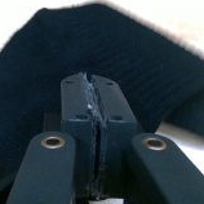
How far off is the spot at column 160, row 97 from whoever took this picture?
12 cm or so.

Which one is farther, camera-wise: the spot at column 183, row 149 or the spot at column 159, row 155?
Probably the spot at column 183, row 149.

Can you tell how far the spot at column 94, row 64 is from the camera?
Around 12 cm.

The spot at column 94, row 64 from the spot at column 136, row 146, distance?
About 6 cm apart.

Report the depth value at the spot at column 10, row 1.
The spot at column 10, row 1 sits about 17 cm away.

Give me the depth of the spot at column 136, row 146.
Depth: 7 cm.

